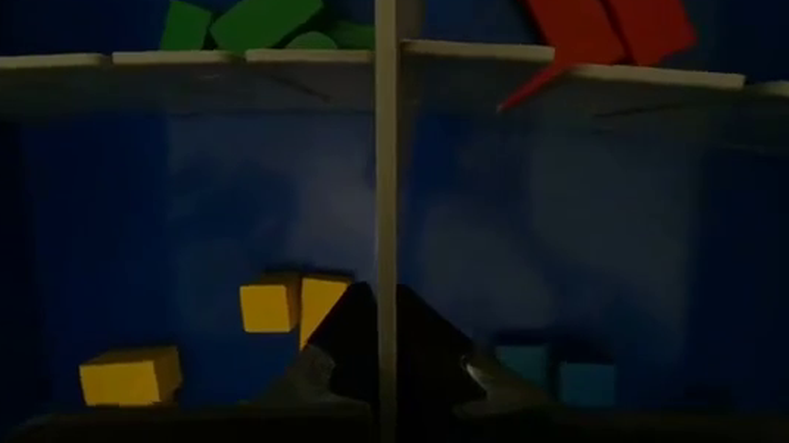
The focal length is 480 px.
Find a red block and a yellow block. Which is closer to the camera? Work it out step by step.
Red block: at (666, 22), depth ≈ 18.2 cm
Yellow block: at (130, 378), depth ≈ 22.8 cm
Compare the depths: 18.2 < 22.8
Closer to the camera: red block
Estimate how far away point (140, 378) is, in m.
0.227
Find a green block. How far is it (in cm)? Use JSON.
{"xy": [280, 6], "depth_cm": 18.0}
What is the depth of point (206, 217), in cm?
23.7
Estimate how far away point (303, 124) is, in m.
0.221
